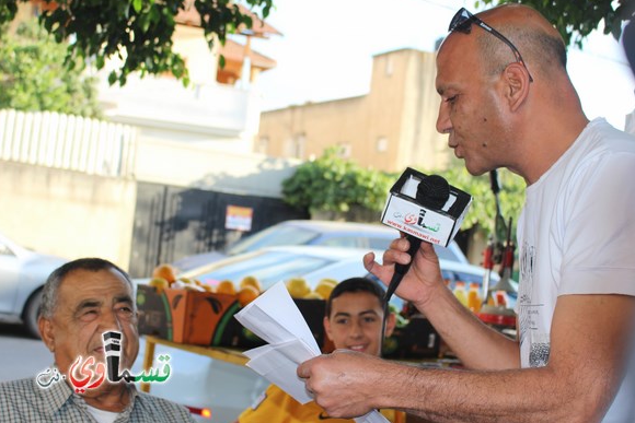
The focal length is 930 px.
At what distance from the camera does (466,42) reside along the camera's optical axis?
6.81ft

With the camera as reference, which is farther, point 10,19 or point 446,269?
point 446,269

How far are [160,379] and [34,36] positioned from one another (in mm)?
16260

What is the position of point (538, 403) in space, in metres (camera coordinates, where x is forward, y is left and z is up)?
(1.66, -0.39, -0.34)

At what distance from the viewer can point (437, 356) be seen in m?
5.12

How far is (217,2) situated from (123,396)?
3.63 meters

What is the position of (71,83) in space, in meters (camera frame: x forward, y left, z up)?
(18.37, 4.87, 2.54)

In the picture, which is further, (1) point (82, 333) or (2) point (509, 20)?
(1) point (82, 333)

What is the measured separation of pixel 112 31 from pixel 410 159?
19.8 meters

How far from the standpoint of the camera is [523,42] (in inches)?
80.3

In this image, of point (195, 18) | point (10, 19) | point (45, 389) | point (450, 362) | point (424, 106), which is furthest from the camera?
point (424, 106)

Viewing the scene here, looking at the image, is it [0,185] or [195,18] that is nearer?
[0,185]

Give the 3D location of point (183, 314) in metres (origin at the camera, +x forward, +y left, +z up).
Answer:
(4.46, 0.64, -0.49)

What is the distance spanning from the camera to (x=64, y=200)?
15576 millimetres

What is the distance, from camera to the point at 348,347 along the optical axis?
4.00 metres

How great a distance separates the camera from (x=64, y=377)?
2.78 m

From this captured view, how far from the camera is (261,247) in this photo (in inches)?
372

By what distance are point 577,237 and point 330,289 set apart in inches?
144

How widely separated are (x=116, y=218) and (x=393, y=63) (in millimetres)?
11192

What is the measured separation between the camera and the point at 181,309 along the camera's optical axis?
14.7 feet

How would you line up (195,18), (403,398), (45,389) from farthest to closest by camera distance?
(195,18) → (45,389) → (403,398)

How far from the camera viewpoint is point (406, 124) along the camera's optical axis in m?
24.8

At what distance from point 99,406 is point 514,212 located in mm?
15865
